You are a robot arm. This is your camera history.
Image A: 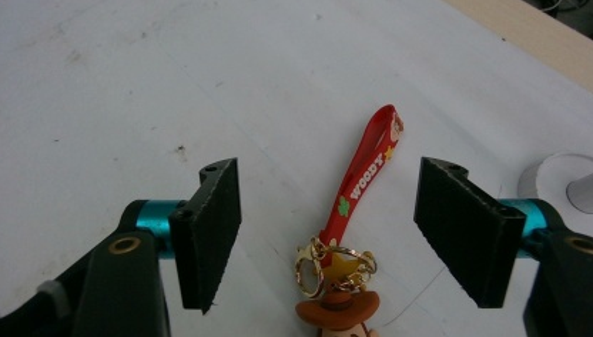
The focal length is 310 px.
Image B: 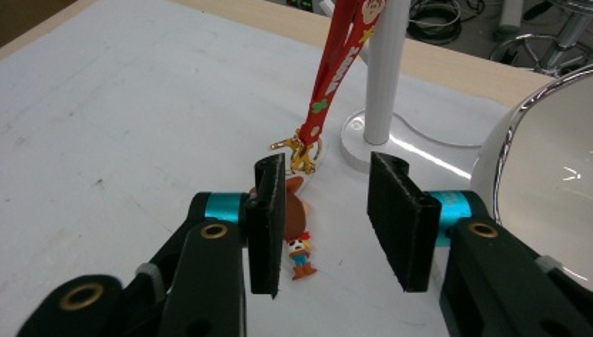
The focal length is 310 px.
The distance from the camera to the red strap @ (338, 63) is 163 mm.
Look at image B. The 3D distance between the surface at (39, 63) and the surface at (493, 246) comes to 532 mm.
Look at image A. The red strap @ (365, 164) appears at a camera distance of 187 mm.
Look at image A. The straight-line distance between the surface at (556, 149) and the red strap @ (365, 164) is 135 mm.
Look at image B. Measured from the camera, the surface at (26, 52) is 424 mm away.
